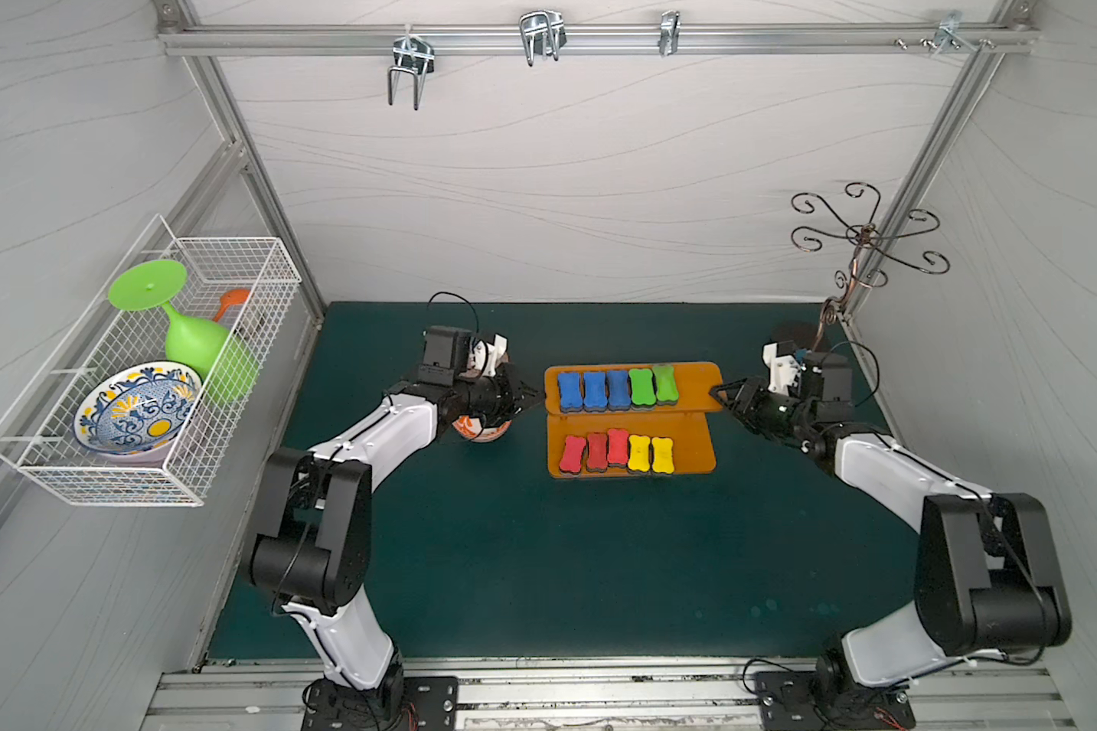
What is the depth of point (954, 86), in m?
0.902
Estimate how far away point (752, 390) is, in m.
0.819
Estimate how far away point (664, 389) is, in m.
0.902
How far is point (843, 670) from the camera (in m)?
0.667
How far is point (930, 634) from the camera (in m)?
0.490
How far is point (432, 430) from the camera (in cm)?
67.5
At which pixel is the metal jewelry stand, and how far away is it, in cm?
(867, 245), 89.9 cm
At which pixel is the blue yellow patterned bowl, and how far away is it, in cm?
(142, 409), 64.0 cm
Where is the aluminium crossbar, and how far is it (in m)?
(933, 39), 0.794 m
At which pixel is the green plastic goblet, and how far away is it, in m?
(151, 285), 0.592 m
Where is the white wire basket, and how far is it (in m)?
(164, 380), 0.640 m
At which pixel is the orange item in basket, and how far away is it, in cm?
(230, 298), 78.3 cm
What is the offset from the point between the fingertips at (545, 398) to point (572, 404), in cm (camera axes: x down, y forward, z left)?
0.8, -2.8, -4.4
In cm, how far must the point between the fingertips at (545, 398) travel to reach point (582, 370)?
7.5
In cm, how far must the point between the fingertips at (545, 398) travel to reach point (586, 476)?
17.0
